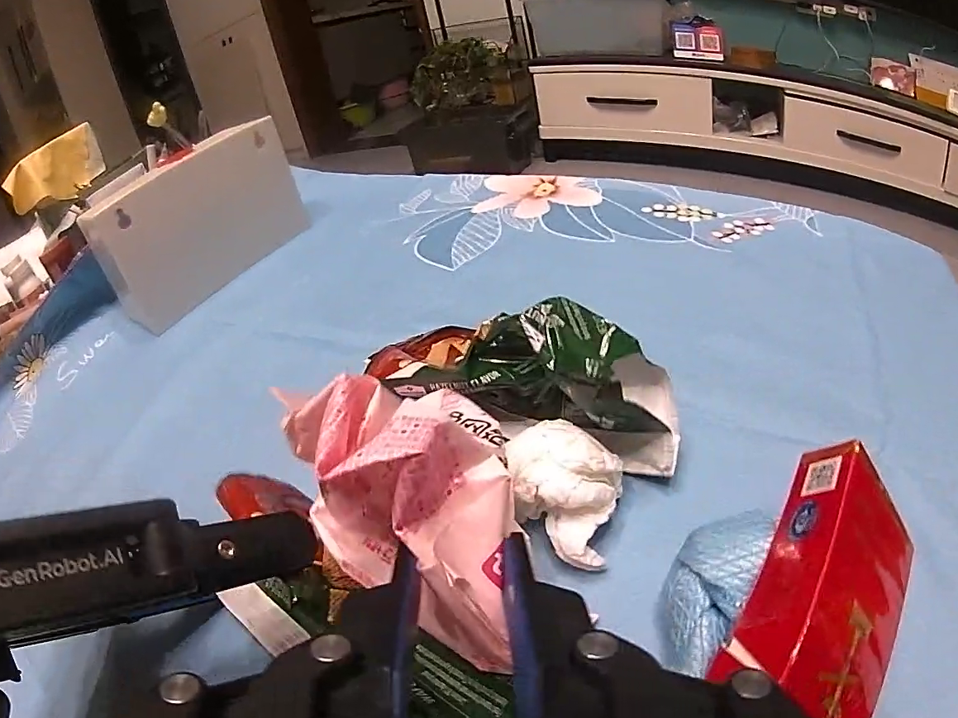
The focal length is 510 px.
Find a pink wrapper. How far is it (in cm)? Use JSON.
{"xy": [416, 475], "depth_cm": 11.7}
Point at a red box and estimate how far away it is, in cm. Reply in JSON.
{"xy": [820, 616], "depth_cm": 9.1}
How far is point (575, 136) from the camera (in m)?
1.51
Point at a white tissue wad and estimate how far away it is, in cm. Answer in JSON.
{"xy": [563, 475], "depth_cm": 15.9}
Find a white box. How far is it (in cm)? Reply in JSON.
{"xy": [173, 236], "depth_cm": 33.8}
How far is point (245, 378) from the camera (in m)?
0.28
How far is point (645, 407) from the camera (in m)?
0.17
